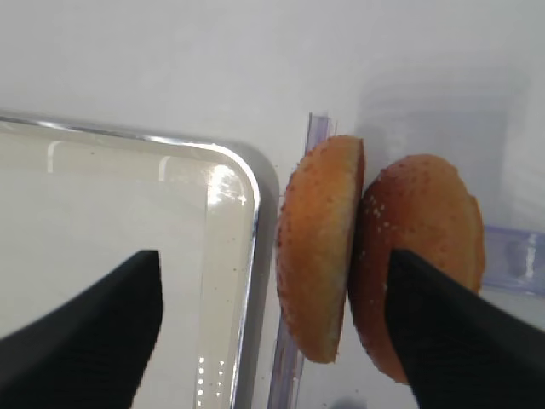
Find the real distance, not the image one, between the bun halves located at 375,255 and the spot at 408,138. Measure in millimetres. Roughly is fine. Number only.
94
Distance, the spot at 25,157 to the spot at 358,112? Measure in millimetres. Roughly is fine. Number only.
197
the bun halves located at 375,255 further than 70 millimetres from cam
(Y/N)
Y
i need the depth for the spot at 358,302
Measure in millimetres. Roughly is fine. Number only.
161
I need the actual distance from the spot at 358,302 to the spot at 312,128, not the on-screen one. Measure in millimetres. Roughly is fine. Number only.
106
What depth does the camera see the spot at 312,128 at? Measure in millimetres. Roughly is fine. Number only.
232
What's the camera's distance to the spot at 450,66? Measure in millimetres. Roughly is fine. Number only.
221
